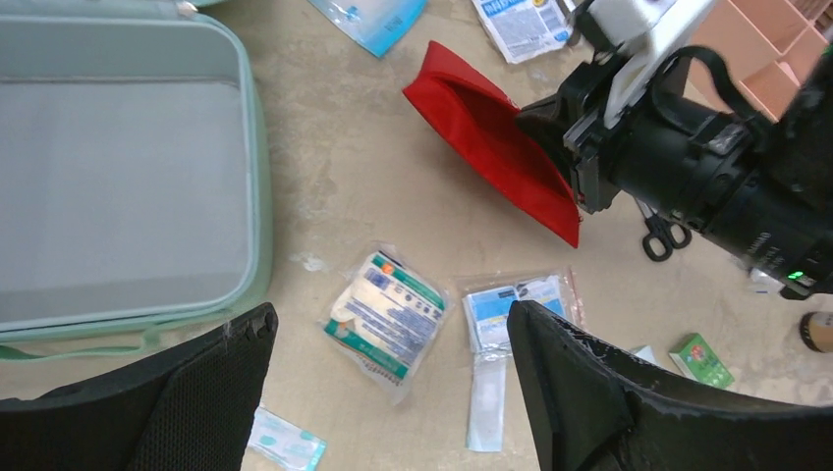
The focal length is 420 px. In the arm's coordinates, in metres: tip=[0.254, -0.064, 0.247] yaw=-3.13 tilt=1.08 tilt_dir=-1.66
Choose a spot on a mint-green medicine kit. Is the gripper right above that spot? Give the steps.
Mint-green medicine kit: at (137, 193)
Where the gripper would land: (363, 330)
Gap right in the picture ≈ -0.194 m
Gap up in the picture ≈ 0.110 m
Picture right, in the arm's axes = (cos(yaw), sin(yaw)) = (cos(-3.13), sin(-3.13)) = (-1.000, -0.012)
Picture up, in the arm's axes = (-sin(yaw), cos(yaw)) = (0.012, -1.000)
Move = gap right × picture right + gap up × picture up = -0.194 × (-1.000, -0.012) + 0.110 × (0.012, -1.000) = (0.195, -0.108) m
New position = tip + move = (0.254, -0.064) + (0.195, -0.108) = (0.449, -0.172) m
Distance to move = √(0.195² + (-0.108)²) = 0.223 m
Lined up (within 0.02 m)? 0.223 ≥ 0.02, so no
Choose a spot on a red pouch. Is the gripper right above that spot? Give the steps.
Red pouch: at (470, 112)
Where the gripper would land: (363, 330)
Gap right in the picture ≈ 0.068 m
Gap up in the picture ≈ 0.158 m
Picture right, in the arm's axes = (cos(yaw), sin(yaw)) = (cos(-3.13), sin(-3.13)) = (-1.000, -0.012)
Picture up, in the arm's axes = (-sin(yaw), cos(yaw)) = (0.012, -1.000)
Move = gap right × picture right + gap up × picture up = 0.068 × (-1.000, -0.012) + 0.158 × (0.012, -1.000) = (-0.066, -0.159) m
New position = tip + move = (0.254, -0.064) + (-0.066, -0.159) = (0.188, -0.223) m
Distance to move = √((-0.066)² + (-0.159)²) = 0.172 m
Lined up (within 0.02 m)? 0.172 ≥ 0.02, so no
